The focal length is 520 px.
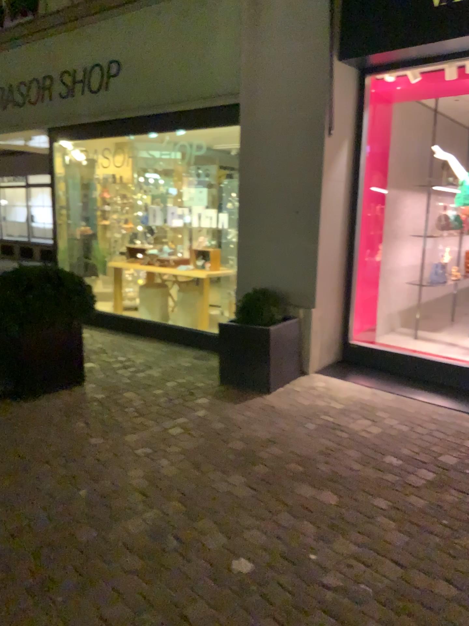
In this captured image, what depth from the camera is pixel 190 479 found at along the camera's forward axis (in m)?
2.73

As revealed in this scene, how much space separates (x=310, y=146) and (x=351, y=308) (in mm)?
1505

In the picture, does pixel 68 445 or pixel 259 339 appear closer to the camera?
pixel 68 445

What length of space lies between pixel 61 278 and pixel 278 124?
2.17 meters

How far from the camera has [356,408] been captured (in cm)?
369

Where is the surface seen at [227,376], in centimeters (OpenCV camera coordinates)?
(-5, 56, 415)

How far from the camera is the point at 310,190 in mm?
4320

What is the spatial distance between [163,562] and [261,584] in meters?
0.40

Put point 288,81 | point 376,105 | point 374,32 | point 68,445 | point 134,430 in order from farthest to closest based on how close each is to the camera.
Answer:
point 376,105
point 288,81
point 374,32
point 134,430
point 68,445

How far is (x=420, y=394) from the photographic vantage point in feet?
13.0

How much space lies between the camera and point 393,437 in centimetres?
322

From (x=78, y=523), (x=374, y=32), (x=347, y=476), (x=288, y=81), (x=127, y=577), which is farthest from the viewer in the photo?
(x=288, y=81)

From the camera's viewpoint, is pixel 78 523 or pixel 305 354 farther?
pixel 305 354

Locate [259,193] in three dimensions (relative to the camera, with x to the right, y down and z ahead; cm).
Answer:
(23, -100, 464)

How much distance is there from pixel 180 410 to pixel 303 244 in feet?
5.74

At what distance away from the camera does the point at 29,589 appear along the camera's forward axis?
1.96m

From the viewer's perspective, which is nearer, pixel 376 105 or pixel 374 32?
pixel 374 32

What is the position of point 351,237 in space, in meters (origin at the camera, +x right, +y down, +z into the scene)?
(1.08, -0.63, 4.80)

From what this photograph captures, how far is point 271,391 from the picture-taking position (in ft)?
13.3

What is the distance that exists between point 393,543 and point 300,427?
1207mm

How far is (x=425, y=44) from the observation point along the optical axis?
12.2 ft

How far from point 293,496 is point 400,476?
0.62 m

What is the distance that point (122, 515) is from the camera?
2398 millimetres
